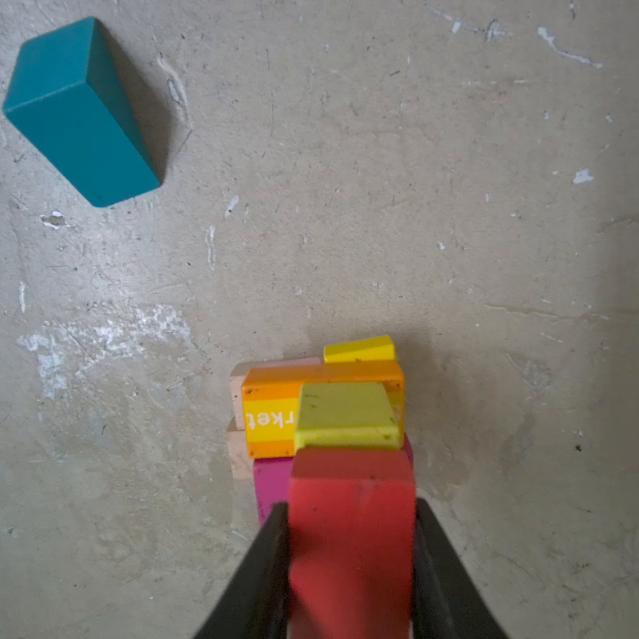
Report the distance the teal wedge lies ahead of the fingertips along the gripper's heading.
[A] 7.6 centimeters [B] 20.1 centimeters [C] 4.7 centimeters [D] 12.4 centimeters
[A]

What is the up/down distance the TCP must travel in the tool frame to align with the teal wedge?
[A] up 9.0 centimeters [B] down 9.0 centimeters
[A]

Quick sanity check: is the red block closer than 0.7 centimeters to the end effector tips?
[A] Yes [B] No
[B]

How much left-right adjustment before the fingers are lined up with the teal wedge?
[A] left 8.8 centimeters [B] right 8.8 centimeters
[A]

